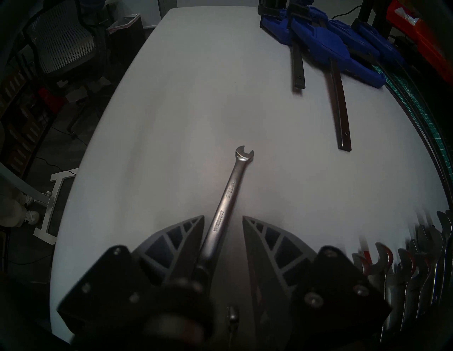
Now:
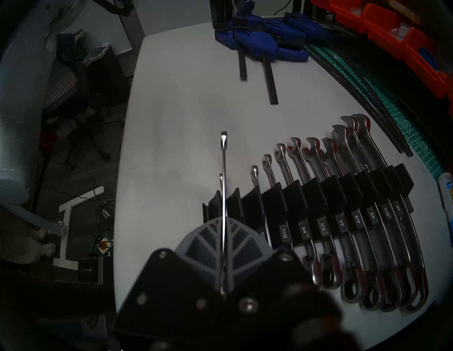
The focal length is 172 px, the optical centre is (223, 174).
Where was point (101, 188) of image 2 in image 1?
hidden
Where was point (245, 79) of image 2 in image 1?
[299, 92]
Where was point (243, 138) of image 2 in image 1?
[288, 210]
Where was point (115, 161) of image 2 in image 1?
hidden
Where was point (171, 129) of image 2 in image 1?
[162, 154]
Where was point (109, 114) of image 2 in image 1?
hidden
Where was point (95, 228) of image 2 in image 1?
hidden
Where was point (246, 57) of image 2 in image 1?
[303, 59]
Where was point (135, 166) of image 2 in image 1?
[85, 214]
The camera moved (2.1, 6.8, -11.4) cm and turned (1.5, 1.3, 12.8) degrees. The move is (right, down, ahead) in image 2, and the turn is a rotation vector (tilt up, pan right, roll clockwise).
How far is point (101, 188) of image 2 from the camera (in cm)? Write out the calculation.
In image 1: hidden, so can't triangulate
Estimated depth ≈ 125.1 cm
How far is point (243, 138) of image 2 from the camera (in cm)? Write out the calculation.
In image 1: (288, 210)
Lens distortion: small
Without the rotation = (288, 210) rotated by (-1.5, -1.3, -12.8) degrees = (291, 200)
Shift in y = 200 - 138 = 62 px
Pixels from centre = 200 - 174 = 26 px
Depth = (focal length × move down - pixels from centre × move ahead) / shift = (172 × 6.8 - 26 × (-11.4)) / 62 = (1169.6 - (-296.4)) / 62 = 1466 / 62 = 23.6 cm
